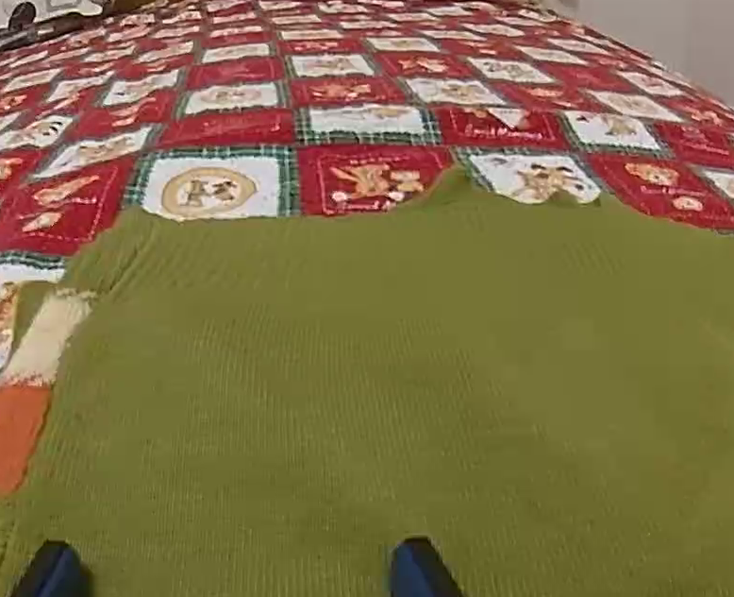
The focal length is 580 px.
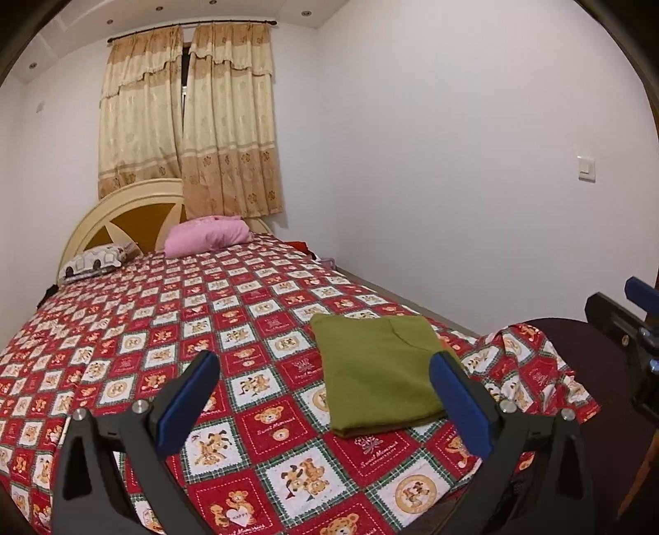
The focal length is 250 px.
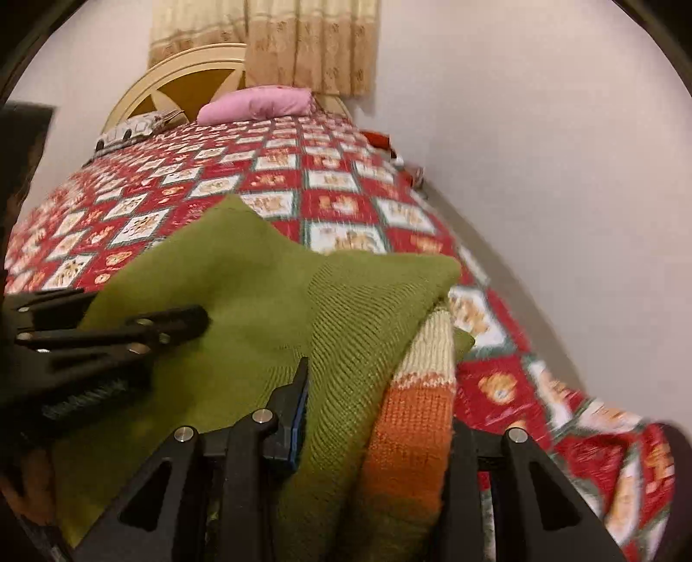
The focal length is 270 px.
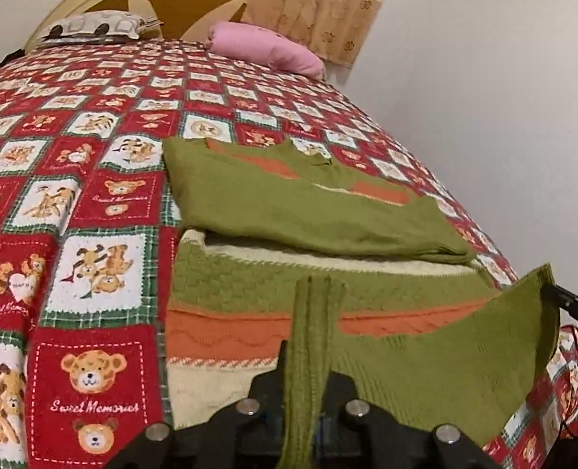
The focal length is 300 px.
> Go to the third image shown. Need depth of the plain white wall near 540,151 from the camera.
approximately 70.5 cm
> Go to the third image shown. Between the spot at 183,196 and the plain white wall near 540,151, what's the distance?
approximately 113.3 cm
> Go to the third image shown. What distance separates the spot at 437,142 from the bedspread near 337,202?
approximately 152.3 cm
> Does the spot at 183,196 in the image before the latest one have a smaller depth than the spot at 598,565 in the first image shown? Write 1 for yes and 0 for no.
0
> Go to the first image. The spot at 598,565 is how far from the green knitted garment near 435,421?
approximately 5.6 cm
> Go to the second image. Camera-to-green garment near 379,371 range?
approximately 30.4 cm
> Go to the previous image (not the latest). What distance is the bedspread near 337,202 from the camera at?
approximately 32.5 cm
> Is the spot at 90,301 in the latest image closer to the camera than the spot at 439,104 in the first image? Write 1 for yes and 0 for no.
1
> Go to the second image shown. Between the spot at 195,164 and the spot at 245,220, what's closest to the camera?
the spot at 195,164
